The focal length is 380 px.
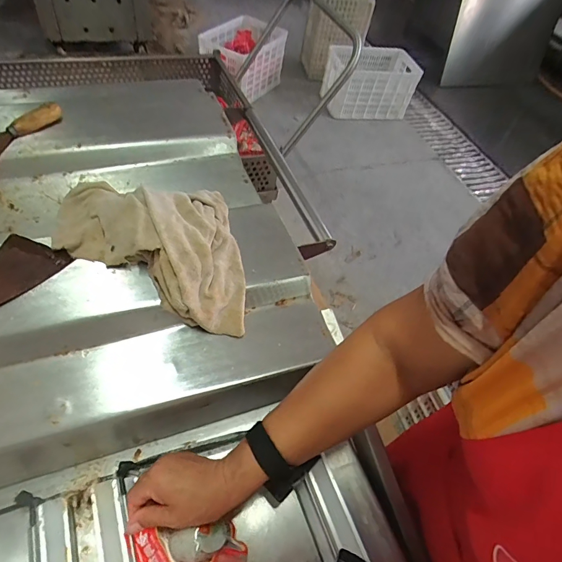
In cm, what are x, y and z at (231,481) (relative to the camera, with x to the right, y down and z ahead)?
(-5.0, 20.1, 35.9)

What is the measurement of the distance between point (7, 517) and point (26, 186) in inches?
17.77

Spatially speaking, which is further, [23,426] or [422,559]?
[422,559]

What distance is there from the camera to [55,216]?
1.763 feet

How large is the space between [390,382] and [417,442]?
9.97 inches

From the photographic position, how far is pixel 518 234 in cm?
23.5

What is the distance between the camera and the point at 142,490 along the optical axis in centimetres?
35.7

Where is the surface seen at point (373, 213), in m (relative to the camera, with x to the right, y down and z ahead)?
(0.430, -0.303, 1.886)

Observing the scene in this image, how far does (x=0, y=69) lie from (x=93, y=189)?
116.9cm

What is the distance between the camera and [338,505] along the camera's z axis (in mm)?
428

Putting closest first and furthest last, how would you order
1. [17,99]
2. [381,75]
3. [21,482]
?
[21,482] < [17,99] < [381,75]

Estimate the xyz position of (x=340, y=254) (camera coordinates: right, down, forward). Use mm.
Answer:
(266, -109, 1807)

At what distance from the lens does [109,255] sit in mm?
460

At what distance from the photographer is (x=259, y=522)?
42.1 centimetres

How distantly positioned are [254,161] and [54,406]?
3.149ft

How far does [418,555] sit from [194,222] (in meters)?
0.487

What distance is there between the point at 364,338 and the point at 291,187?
1.137 feet

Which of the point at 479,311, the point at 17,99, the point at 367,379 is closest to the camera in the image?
the point at 479,311

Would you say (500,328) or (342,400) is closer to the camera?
(500,328)

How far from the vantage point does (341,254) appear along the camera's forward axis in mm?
1809

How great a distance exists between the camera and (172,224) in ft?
1.503

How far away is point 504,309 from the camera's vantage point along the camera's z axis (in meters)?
0.249

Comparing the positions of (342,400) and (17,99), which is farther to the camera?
(17,99)
